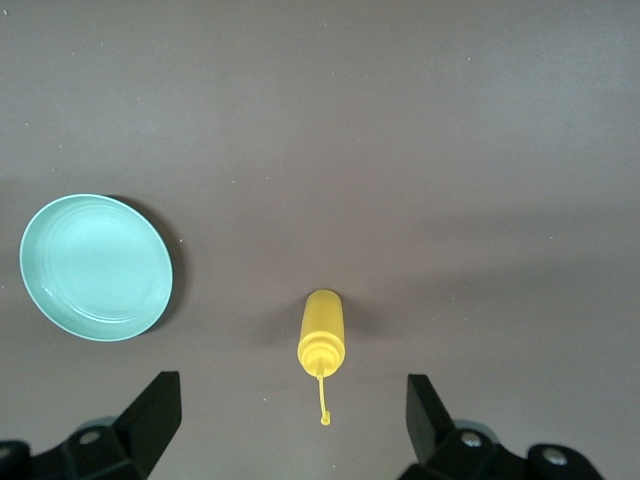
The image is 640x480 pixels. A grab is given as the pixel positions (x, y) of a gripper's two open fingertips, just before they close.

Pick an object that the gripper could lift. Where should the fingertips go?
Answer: [[300, 367], [355, 342]]

